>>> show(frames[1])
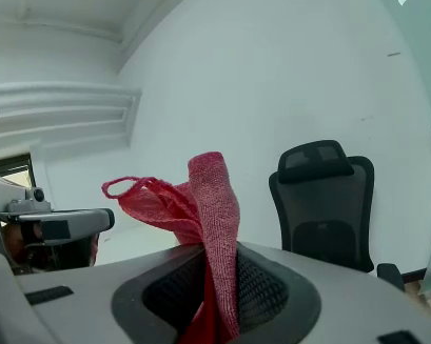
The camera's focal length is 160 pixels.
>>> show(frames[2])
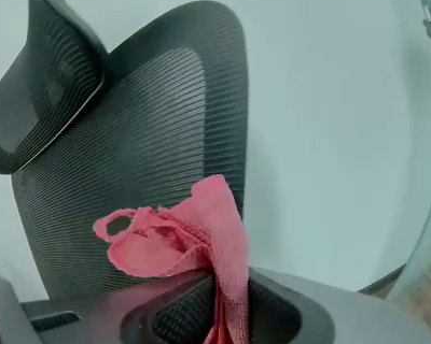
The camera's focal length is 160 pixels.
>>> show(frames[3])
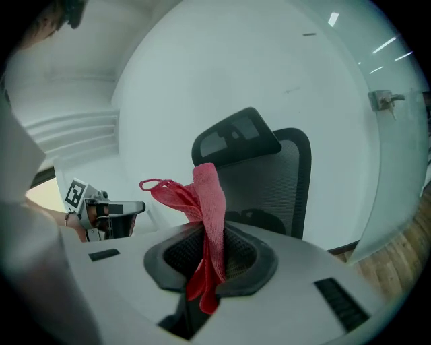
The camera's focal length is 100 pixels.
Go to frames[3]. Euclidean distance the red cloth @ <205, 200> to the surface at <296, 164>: 33.4 cm
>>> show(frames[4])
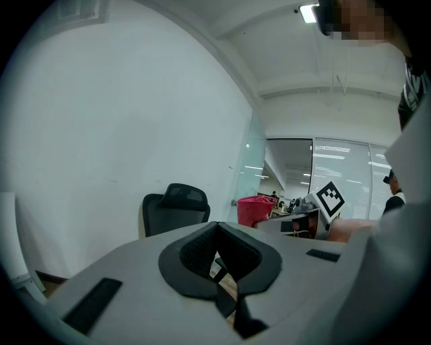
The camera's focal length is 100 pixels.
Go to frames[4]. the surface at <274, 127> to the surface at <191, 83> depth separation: 116.4 cm
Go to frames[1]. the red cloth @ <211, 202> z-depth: 9.6 cm
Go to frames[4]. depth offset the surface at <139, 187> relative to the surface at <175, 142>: -16.0 cm
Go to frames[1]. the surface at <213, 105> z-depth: 103.9 cm
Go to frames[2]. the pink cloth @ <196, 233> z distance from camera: 9.8 cm
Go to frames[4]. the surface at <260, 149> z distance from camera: 176.8 cm
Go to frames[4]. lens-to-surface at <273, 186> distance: 508.6 cm
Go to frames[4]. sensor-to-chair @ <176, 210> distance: 67.3 cm
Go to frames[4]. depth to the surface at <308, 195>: 16.5 cm
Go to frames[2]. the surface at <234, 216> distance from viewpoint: 9.4 cm
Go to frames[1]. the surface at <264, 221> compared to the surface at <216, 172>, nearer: The surface at <216, 172>
